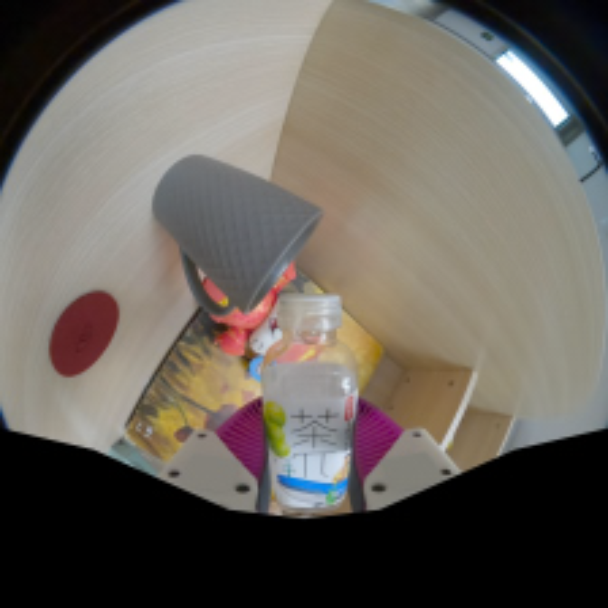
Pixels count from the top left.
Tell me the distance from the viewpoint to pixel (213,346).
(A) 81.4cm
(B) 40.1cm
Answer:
B
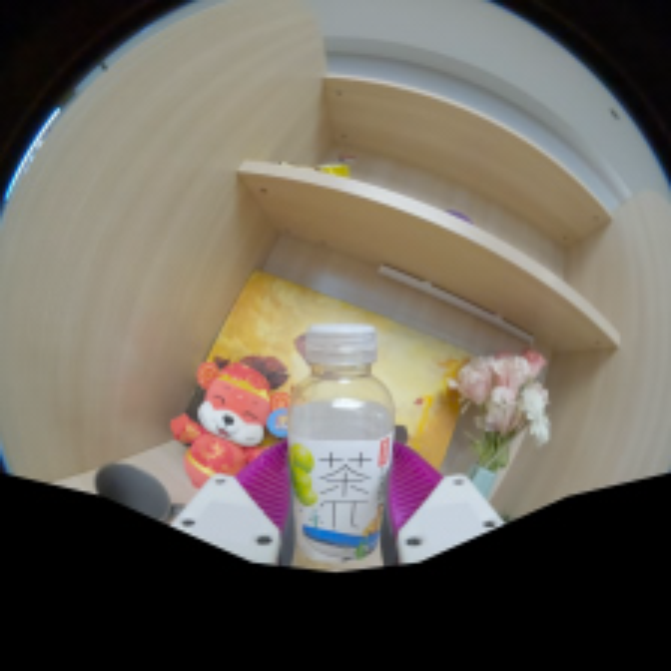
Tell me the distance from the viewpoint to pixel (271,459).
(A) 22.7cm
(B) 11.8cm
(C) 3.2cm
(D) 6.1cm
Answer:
B
